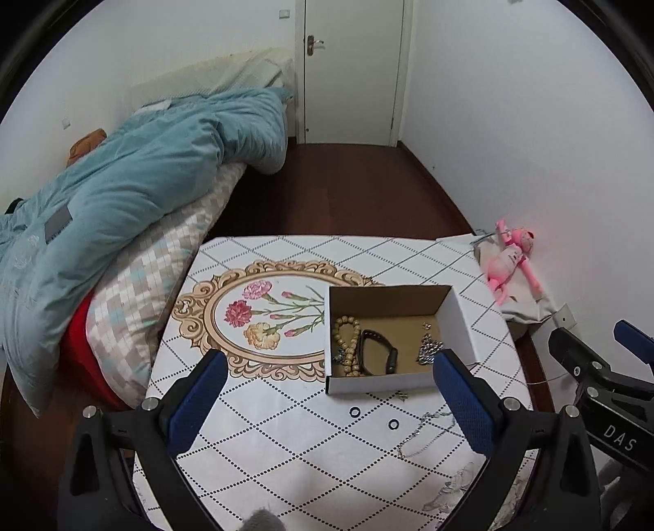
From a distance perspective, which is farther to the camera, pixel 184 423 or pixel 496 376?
pixel 496 376

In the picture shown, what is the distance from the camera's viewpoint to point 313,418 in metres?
0.27

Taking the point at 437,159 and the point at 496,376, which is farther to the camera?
the point at 437,159

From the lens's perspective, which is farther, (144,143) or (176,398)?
(144,143)

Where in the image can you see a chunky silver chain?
[429, 351]

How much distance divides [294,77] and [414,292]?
202.7cm

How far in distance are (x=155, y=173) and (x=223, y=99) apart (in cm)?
123.0

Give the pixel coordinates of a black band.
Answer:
(378, 358)

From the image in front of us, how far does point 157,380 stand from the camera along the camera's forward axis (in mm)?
274

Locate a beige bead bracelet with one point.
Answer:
(348, 343)

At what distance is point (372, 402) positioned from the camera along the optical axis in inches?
11.10

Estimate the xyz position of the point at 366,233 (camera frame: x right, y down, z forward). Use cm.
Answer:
(17.8, -21.0, 119.1)

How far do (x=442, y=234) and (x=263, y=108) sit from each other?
1.17 meters

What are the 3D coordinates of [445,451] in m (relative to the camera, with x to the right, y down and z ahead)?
(0.145, 0.217, 0.231)

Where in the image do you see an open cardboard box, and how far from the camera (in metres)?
(462, 323), 0.285 metres

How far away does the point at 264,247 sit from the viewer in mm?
460

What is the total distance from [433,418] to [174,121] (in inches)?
52.78

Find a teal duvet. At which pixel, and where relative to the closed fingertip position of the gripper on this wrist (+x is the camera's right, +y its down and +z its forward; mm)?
(123, 195), offset (-387, -188, 203)

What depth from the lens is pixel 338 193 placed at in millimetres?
1431

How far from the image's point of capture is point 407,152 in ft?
6.24

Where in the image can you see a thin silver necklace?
[425, 437]

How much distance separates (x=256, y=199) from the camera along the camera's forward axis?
1.37 metres

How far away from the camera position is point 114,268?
1.143 feet
